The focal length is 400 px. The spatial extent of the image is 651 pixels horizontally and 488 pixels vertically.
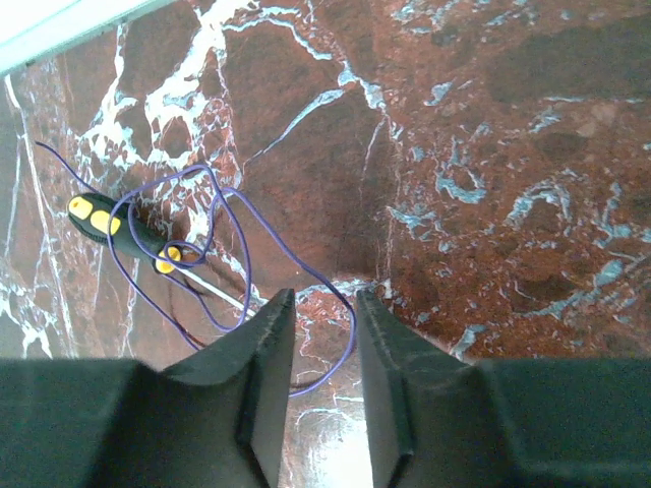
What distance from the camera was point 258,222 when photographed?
0.178 meters

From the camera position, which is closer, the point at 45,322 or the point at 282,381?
the point at 282,381

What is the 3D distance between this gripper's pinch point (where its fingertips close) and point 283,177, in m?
0.052

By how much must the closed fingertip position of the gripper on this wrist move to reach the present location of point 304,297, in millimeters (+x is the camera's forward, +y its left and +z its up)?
(20, 4, -3)

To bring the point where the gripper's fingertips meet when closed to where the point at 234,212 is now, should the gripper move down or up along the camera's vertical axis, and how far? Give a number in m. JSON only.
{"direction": "up", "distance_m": 0.034}

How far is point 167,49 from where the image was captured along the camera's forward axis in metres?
0.196

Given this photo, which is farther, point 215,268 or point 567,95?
point 215,268

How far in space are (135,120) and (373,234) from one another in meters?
0.157

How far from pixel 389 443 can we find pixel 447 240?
78 mm

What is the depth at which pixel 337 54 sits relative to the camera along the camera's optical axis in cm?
14.4

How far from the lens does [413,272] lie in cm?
14.0

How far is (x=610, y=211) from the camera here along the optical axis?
10.5 cm

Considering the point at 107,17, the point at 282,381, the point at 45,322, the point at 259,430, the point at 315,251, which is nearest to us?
the point at 259,430

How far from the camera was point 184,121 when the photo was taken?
0.644 ft

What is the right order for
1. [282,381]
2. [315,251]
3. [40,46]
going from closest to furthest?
[282,381], [315,251], [40,46]

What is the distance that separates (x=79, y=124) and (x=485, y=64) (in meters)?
0.250

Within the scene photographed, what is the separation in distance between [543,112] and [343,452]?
14.9 centimetres

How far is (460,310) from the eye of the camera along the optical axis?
0.132 metres

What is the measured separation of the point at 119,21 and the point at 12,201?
21.3 cm

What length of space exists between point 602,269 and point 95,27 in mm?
278

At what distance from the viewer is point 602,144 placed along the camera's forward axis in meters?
0.104

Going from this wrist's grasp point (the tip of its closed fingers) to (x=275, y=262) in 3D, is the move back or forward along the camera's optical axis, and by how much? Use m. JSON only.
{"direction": "forward", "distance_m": 0.027}

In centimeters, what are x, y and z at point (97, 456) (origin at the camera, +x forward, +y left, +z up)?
(2.9, 1.7, -1.5)

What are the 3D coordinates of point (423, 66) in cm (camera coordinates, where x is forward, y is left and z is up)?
(12.7, -3.1, 5.8)

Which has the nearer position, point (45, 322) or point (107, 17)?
point (107, 17)

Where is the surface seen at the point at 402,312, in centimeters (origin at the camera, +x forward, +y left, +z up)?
(14.4, -2.7, -2.4)

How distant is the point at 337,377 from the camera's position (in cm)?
16.5
